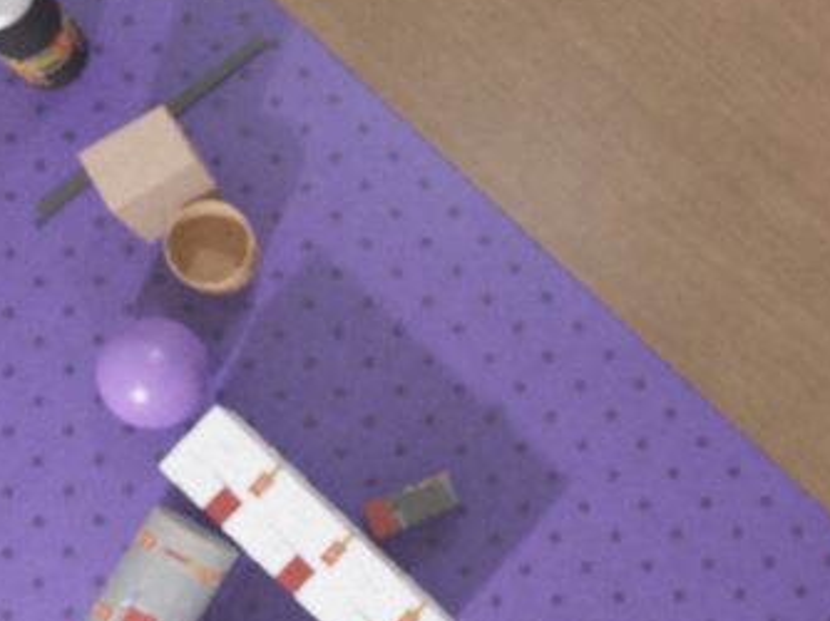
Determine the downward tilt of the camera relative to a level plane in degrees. 81 degrees
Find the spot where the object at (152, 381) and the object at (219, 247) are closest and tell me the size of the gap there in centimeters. 2.7 cm
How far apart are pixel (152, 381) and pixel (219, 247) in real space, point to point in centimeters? 12.2 cm
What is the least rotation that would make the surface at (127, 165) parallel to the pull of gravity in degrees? 90 degrees
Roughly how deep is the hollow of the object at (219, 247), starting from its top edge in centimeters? 4.2 cm
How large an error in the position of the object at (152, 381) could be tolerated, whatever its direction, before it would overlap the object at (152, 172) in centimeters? 5.8 cm
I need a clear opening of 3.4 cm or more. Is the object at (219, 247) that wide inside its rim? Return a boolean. true
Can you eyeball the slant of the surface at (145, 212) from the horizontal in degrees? 90 degrees
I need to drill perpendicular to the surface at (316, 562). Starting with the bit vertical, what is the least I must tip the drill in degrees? 0 degrees
